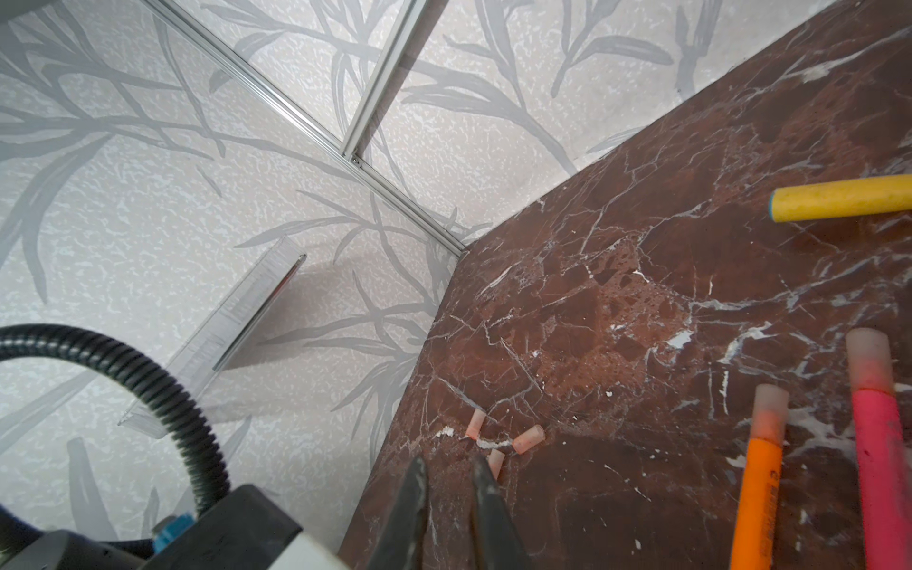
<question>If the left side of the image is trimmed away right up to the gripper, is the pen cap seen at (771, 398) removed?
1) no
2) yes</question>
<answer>1)</answer>
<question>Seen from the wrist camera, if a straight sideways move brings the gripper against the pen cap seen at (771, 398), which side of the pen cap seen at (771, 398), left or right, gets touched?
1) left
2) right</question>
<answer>1)</answer>
